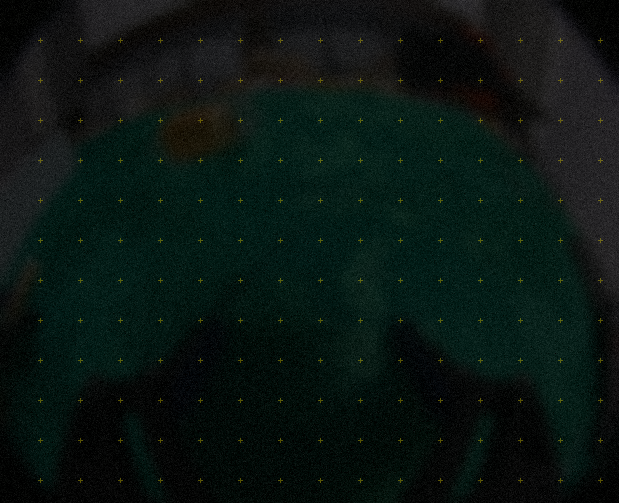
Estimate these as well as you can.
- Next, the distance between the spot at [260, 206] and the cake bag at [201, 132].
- 4.6 inches.
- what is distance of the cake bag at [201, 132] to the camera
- 7.9 inches.
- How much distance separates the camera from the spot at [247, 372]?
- 4.1 inches.
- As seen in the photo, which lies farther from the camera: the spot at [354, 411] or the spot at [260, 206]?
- The spot at [260, 206].
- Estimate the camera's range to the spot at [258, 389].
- 3.9 inches.
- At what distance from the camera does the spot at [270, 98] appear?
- 14.4 inches.
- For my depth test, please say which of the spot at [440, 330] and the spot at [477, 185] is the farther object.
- The spot at [477, 185].
